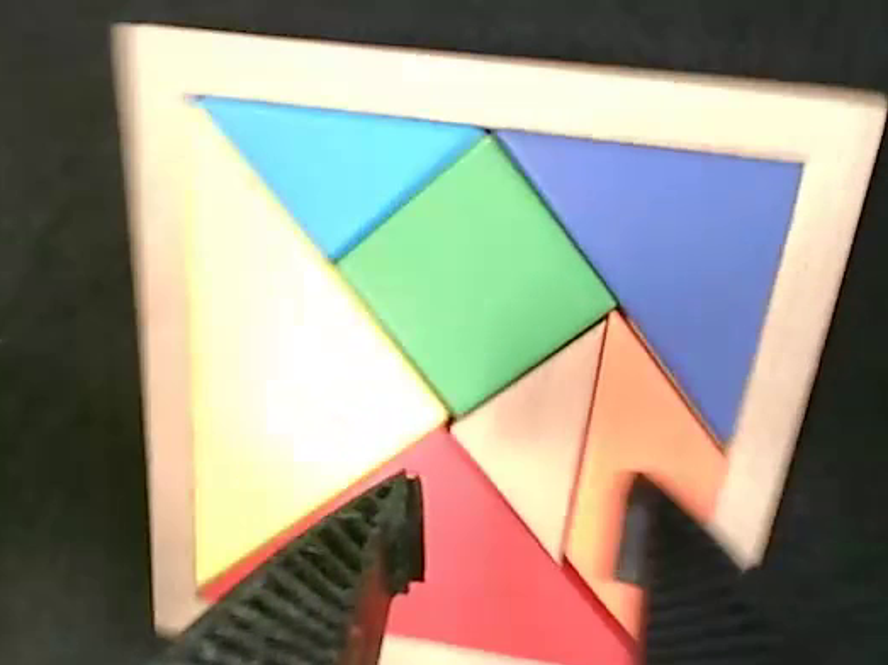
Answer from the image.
Input: Next: the square wooden tray at [501, 77] or the red triangle at [484, 579], which is closer to the camera?
Output: the square wooden tray
Input: I need the width of the green square at [476, 273]. No need to be exact.
Output: 4 cm
Input: Judging from the image, how far is the green square at [476, 273] from the dark blue triangle at [680, 238]? No need to be exact.
Output: 4 cm
Input: How far off is the yellow triangle at [289, 382] from whoever took this picture? No need to be exact.
Output: 15 cm
